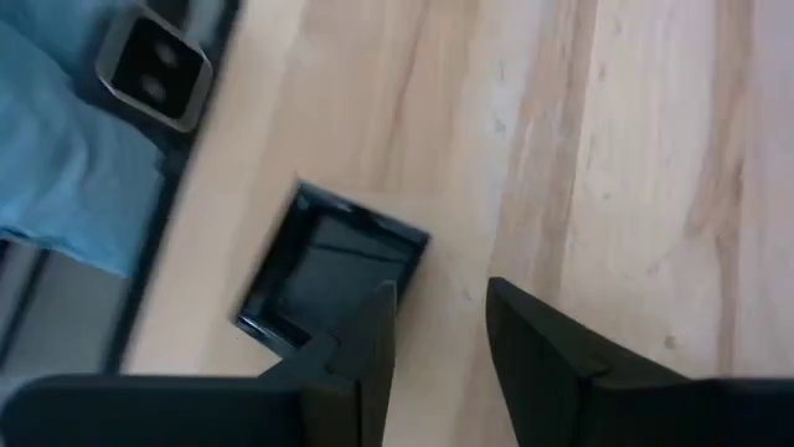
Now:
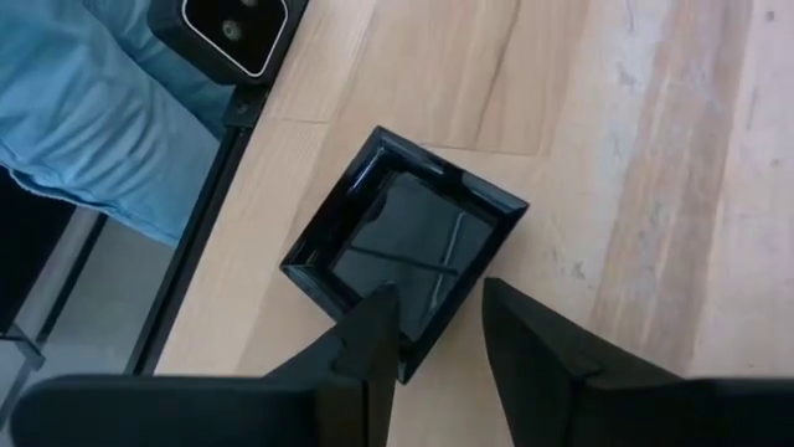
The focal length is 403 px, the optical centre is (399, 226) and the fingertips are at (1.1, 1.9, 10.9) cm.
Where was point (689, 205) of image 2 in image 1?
[546, 235]
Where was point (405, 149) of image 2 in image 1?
[326, 199]
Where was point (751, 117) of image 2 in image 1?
[589, 159]
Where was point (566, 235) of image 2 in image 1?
[457, 264]
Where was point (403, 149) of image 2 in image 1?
[325, 199]
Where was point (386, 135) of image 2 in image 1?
[308, 188]
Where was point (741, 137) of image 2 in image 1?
[582, 176]
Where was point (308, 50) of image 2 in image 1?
[230, 106]
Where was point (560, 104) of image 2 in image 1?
[448, 150]
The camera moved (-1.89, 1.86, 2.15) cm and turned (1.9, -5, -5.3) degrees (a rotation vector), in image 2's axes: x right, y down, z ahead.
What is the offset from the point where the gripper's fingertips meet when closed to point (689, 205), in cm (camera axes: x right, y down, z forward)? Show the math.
Same point in image 1: (546, 235)
Lens distortion: small
With the camera's turn undone = (546, 235) rotated by (-1.9, 5, 5.3) degrees = (585, 265)
Disparity in x = 585 - 689 = -104 px
Pixels from centre = 585 - 399 = 186 px
Depth = (focal length * move right - pixels from centre * move ahead) / disparity = (403 * (-1.89) - 186 * 2.15) / (-104) = (-761.67 - 399.9) / (-104) = -1161.57 / (-104) = 11.2 cm
Right of the camera = (x - centre x) * depth / focal length = (689 - 399) * 11.2 / 403 = 8.1 cm
Down from the camera = (y - centre y) * depth / focal length = (205 - 226) * 11.2 / 403 = -0.6 cm
Offset = (right, down, depth) - fingertips = (8.1, -0.6, 11.2) - (1.1, 1.9, 10.9) = (7.0, -2.5, 0.3) cm
Would closing now pinch that exact spot? no
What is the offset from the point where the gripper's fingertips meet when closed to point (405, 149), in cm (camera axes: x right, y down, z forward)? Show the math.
Same point in image 1: (326, 199)
Lens distortion: small
With the camera's turn undone = (326, 199) rotated by (-1.9, 5, 5.3) degrees = (364, 208)
Disparity in y = 208 - 149 = 59 px
Pixels from centre = 208 - 226 = -18 px
Depth = (focal length * move down - pixels from centre * move ahead) / disparity = (403 * 1.86 - (-18) * 2.15) / 59 = (749.58 - (-38.7)) / 59 = 788.28 / 59 = 13.4 cm
Right of the camera = (x - centre x) * depth / focal length = (405 - 399) * 13.4 / 403 = 0.2 cm
Down from the camera = (y - centre y) * depth / focal length = (149 - 226) * 13.4 / 403 = -2.6 cm
Offset = (right, down, depth) - fingertips = (0.2, -2.6, 13.4) - (1.1, 1.9, 10.9) = (-0.9, -4.5, 2.5) cm
Would closing now pinch that exact spot? no
